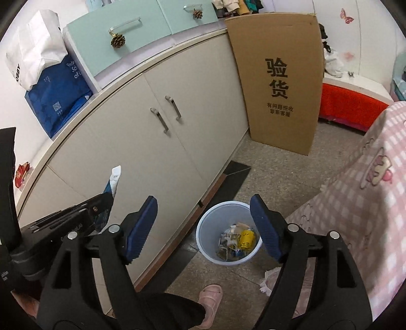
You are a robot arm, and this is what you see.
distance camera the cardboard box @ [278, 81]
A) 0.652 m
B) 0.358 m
A

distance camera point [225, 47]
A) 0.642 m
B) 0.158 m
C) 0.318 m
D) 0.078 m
A

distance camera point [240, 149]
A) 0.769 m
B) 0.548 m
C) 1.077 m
C

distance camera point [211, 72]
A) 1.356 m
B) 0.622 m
B

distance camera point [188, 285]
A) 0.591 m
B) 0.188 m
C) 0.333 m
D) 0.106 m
A

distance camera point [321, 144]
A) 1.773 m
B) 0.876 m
B

